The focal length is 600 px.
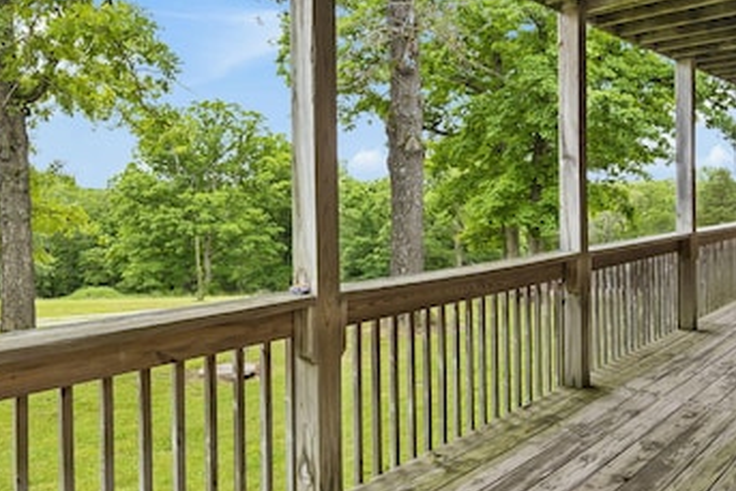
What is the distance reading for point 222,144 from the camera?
586 inches

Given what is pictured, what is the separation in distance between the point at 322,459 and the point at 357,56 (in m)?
7.01

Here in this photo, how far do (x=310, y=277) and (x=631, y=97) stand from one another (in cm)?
777

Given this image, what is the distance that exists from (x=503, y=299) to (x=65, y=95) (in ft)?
16.6

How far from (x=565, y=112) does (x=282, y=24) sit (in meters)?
6.39

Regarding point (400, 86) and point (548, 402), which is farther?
point (400, 86)

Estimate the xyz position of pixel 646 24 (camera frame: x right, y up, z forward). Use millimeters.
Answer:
(2160, 1740, 4763)

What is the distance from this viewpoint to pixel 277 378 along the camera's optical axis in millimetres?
6609

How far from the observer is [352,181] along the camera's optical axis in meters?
18.6

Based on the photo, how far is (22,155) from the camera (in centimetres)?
642

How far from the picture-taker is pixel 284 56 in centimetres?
975

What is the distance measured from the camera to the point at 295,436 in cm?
249

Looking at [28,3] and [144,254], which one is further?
[144,254]

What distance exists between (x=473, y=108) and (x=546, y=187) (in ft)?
5.53

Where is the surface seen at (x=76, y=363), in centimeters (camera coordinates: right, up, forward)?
(-87, -35, 176)

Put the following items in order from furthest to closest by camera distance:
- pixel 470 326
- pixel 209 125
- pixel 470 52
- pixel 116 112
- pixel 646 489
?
pixel 209 125 > pixel 470 52 > pixel 116 112 > pixel 470 326 > pixel 646 489

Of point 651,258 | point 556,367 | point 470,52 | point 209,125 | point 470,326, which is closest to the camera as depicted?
point 470,326

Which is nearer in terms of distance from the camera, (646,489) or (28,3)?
(646,489)

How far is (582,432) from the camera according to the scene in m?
3.40

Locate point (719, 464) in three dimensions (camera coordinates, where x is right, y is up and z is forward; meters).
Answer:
(1.63, -1.01, 3.01)

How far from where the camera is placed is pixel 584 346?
416 cm

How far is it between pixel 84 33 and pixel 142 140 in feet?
6.41

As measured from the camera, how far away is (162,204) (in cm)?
1446
